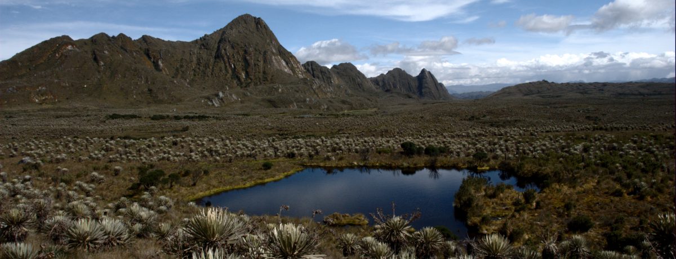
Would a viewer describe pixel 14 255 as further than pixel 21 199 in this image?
No

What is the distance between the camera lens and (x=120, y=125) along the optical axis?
62.3 metres

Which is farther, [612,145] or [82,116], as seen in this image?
[82,116]

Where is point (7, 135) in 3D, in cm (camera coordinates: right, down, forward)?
(-4565, 89, 4684)

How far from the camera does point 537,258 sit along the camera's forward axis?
8141 millimetres

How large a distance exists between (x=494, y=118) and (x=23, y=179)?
7004cm

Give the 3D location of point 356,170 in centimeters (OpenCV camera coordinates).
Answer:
(160, 363, 2973)

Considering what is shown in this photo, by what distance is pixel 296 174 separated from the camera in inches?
1122

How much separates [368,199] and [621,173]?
15.8m

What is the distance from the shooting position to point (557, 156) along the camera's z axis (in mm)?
28250

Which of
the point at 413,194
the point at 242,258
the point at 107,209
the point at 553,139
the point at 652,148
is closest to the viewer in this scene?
the point at 242,258

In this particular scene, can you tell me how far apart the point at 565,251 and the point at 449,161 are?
21.0m

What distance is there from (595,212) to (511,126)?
43498mm

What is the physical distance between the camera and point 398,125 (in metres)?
61.1

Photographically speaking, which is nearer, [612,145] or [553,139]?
[612,145]

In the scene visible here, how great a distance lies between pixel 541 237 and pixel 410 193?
9.31 m

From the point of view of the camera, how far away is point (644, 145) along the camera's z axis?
3080cm

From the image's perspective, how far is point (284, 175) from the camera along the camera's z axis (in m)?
27.7

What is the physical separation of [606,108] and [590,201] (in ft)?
263

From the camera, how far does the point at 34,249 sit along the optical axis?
694 cm

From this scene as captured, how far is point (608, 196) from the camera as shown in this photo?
59.5ft

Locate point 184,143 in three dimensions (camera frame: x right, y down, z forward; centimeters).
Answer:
(-1808, 163, 4000)

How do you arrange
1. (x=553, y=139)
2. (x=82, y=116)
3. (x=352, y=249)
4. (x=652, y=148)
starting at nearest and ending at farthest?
(x=352, y=249) < (x=652, y=148) < (x=553, y=139) < (x=82, y=116)
